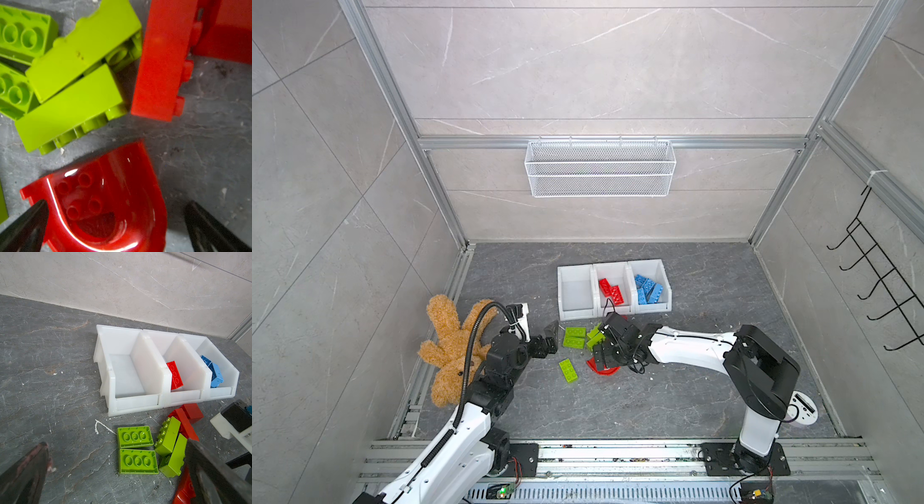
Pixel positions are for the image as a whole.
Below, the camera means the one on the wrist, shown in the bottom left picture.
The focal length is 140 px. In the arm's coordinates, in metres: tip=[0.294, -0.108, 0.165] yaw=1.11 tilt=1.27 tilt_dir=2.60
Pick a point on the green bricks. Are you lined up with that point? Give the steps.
Green bricks: pixel (137, 461)
Where the gripper would land if it went straight down: (88, 490)
Error right in the picture: about 0.074 m
Error up in the picture: about 0.036 m
Picture right, in the arm's axes = (cos(yaw), sin(yaw)) = (cos(1.11), sin(1.11)) = (0.445, 0.896)
Picture up, in the arm's axes = (-sin(yaw), cos(yaw)) = (-0.896, 0.445)
Move = error right * picture right + error up * picture up = 0.074 * (0.445, 0.896) + 0.036 * (-0.896, 0.445) = (0.001, 0.082) m
Target = tip + move = (0.294, -0.108) + (0.001, 0.082) = (0.295, -0.026) m
Distance to move = sqrt(0.001^2 + 0.082^2) = 0.082 m
Lined up (within 0.02 m)? 0.082 >= 0.02, so no
